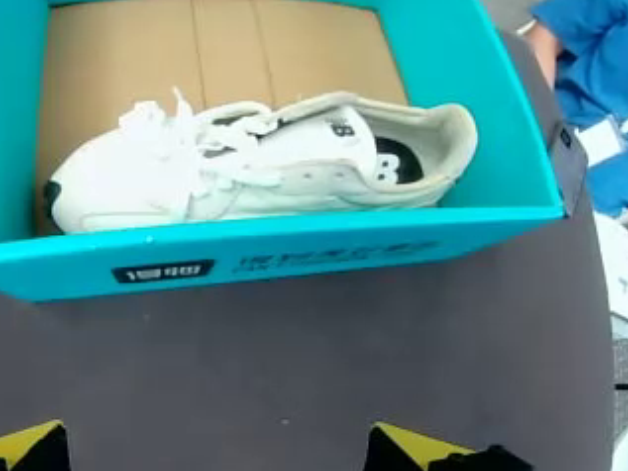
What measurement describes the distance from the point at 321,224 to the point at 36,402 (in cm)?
24.0

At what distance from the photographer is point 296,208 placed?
0.785 ft

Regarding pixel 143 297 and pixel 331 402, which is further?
pixel 331 402

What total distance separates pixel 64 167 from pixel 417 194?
22.5 centimetres

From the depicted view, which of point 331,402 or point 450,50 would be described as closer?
point 331,402

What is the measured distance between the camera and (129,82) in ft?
1.040

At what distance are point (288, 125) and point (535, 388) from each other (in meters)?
0.375

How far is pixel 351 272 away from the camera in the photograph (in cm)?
34.4

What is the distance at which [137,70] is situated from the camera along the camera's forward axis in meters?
0.322

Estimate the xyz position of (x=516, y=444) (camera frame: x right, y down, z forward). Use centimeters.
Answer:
(22.7, 20.7, 36.6)

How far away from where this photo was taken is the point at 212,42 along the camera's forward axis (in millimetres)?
354

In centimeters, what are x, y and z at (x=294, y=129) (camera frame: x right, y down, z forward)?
(-1.0, -6.4, 24.9)

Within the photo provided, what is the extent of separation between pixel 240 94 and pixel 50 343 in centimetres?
25.9

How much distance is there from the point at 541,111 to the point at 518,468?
1.906 ft

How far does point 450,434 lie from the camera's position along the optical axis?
341mm

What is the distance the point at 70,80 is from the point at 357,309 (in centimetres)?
31.4

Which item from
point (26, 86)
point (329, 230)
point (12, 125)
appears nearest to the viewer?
point (329, 230)

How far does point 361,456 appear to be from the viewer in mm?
308

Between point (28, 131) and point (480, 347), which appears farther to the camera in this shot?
point (480, 347)

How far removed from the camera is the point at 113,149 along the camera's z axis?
0.232 m

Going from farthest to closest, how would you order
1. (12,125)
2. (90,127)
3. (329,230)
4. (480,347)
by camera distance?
(480,347), (90,127), (12,125), (329,230)

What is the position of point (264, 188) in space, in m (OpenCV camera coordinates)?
(-0.027, -0.026, 0.229)

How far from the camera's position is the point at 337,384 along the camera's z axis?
316mm
